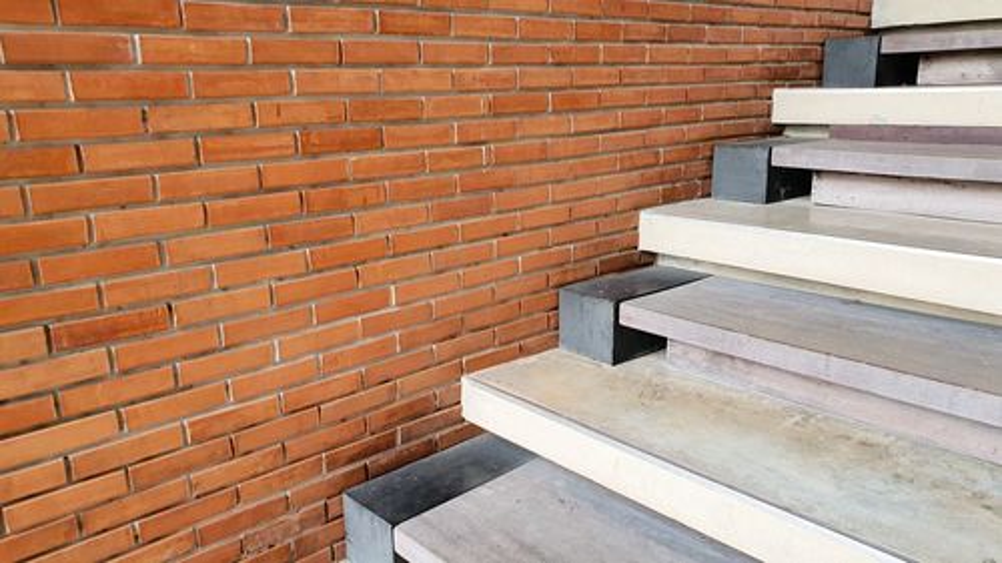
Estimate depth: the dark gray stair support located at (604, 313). 7 ft.
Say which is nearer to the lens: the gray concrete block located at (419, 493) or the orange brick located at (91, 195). The orange brick.
